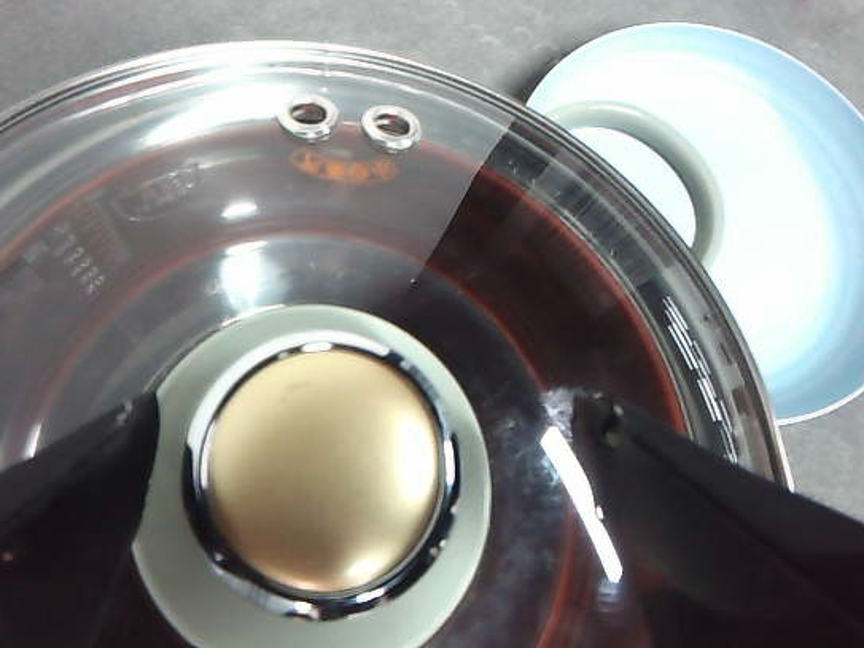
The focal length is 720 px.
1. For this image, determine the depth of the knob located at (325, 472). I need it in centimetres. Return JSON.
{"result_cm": 11.6}
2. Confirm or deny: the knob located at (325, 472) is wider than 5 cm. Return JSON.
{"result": false}
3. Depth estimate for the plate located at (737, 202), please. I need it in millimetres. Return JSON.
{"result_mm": 365}
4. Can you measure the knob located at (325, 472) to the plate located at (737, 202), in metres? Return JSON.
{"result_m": 0.321}
